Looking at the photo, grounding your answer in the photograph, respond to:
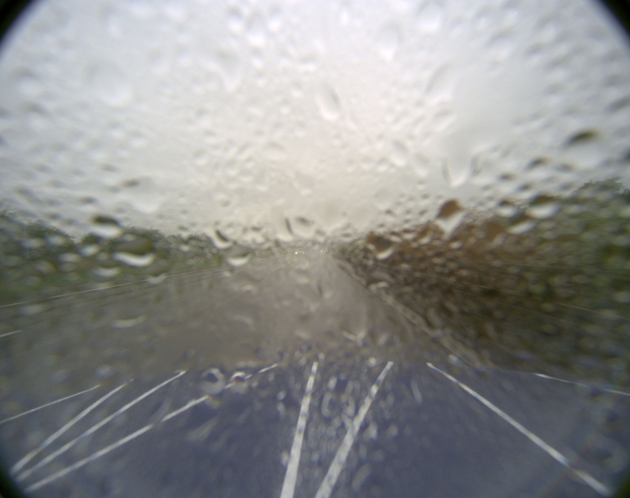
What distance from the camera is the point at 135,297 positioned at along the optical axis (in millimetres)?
8685

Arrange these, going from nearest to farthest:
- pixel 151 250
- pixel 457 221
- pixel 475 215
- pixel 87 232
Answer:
1. pixel 475 215
2. pixel 457 221
3. pixel 87 232
4. pixel 151 250

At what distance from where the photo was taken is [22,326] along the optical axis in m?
5.35

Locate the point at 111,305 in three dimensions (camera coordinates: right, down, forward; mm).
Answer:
(-6784, 1794, 7348)

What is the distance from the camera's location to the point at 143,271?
20470 mm

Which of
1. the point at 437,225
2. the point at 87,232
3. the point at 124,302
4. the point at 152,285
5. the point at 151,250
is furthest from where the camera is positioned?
the point at 151,250

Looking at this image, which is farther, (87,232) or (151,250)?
(151,250)

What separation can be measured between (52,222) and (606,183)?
48.8 m

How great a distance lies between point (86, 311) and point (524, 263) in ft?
36.6

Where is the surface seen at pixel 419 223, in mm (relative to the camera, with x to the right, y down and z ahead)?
(4383, -1193, 9413)

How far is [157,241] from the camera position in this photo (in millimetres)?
27275

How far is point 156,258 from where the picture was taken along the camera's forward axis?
24774 mm

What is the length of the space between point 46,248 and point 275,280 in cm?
1770

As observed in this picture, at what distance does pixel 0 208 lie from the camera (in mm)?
14450

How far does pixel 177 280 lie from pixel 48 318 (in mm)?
7861

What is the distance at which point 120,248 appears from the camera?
2203cm

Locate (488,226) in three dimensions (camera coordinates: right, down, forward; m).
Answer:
(4.36, -0.63, 5.61)

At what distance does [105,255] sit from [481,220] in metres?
27.3

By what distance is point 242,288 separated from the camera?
9864 millimetres

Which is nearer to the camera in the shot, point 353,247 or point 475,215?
point 475,215

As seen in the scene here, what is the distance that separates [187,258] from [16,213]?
16227 mm

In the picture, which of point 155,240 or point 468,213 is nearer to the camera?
point 468,213

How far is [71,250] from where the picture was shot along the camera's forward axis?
17.5 meters
